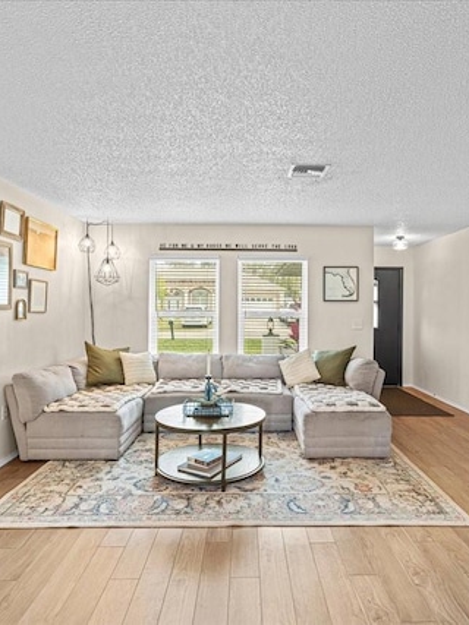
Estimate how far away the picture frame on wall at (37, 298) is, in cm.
460.9
